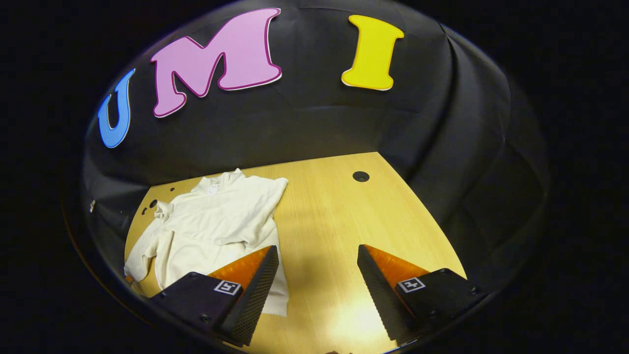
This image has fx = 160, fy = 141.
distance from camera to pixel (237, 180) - 489 mm
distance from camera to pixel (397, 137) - 556 mm
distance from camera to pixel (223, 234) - 317 mm
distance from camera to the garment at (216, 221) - 350 mm
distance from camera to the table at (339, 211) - 403 mm
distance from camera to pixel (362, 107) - 422 mm
